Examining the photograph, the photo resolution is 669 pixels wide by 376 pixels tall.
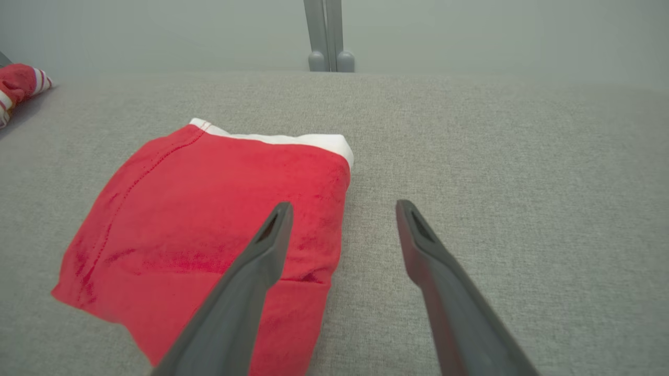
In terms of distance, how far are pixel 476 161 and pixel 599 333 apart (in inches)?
5.79

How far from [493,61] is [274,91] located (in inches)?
20.10

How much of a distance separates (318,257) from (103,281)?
12.8 centimetres

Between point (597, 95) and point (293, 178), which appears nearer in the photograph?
point (293, 178)

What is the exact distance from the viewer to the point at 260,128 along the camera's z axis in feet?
0.888

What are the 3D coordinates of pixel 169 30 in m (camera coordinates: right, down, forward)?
(-0.400, -0.377, 0.605)

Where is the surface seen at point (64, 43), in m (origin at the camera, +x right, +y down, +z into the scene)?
(-0.751, -0.399, 0.665)

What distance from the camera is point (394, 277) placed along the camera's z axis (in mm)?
180

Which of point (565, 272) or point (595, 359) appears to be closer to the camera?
point (595, 359)

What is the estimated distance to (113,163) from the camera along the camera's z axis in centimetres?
25.7

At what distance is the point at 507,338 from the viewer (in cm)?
5.5

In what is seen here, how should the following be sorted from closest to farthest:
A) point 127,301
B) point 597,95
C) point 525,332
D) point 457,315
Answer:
point 457,315
point 127,301
point 525,332
point 597,95

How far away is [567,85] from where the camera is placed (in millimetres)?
297

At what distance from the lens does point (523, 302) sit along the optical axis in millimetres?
168

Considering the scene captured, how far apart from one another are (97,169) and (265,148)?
20.8 centimetres

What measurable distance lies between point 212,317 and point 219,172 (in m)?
0.127

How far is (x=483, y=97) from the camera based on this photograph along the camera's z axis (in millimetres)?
286

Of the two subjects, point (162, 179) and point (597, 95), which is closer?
point (162, 179)

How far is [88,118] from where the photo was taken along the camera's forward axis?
0.307m

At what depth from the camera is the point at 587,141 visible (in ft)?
0.798

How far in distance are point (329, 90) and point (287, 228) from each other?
25.0 centimetres

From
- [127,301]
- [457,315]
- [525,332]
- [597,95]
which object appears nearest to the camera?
[457,315]

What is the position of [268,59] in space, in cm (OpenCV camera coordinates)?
(-16.3, -31.5, 63.5)
